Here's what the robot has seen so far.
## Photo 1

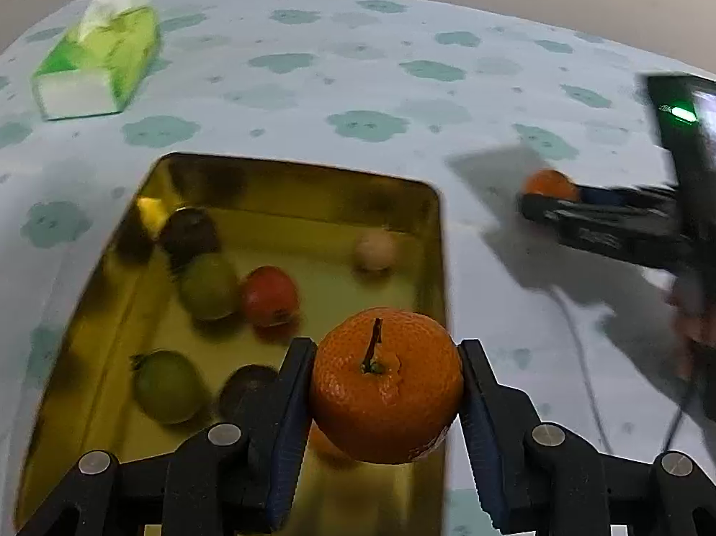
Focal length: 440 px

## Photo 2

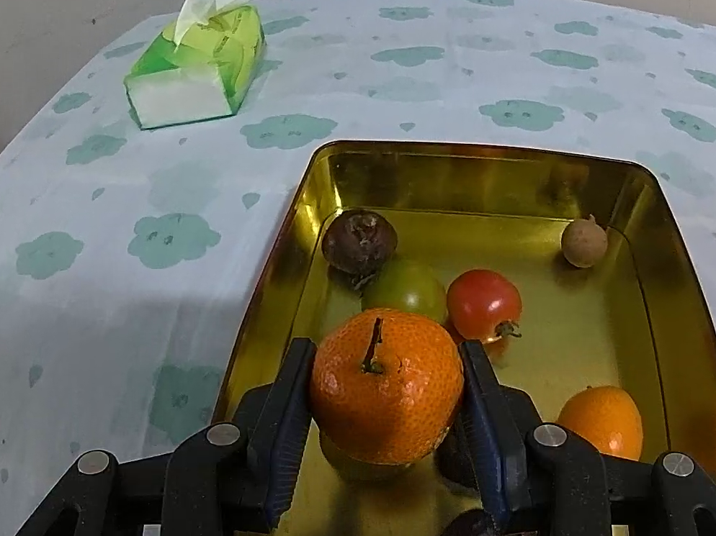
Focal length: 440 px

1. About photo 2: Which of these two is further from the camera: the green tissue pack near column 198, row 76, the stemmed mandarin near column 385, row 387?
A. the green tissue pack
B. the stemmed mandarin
A.
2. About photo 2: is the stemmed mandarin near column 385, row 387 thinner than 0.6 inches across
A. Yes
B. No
B.
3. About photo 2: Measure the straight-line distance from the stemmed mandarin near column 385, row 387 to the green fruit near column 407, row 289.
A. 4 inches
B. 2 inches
A.
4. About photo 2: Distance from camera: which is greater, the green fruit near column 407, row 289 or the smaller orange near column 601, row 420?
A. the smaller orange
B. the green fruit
B.
